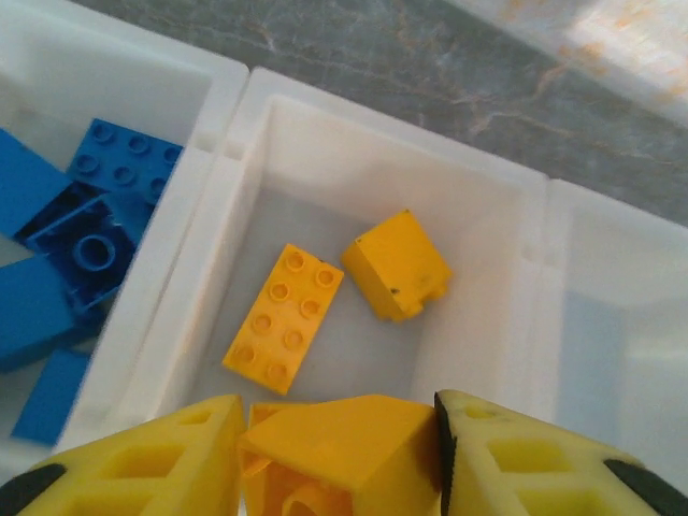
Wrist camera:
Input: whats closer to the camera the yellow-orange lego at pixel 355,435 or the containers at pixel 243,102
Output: The nearer one is the yellow-orange lego.
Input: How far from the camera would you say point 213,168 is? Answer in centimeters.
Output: The depth is 13.8 cm.
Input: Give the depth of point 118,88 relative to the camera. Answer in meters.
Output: Point 118,88 sits about 0.164 m away.
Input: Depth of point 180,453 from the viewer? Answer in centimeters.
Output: I'd say 6.9 cm.
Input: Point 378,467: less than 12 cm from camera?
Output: yes
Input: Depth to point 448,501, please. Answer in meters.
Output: 0.084 m, roughly.
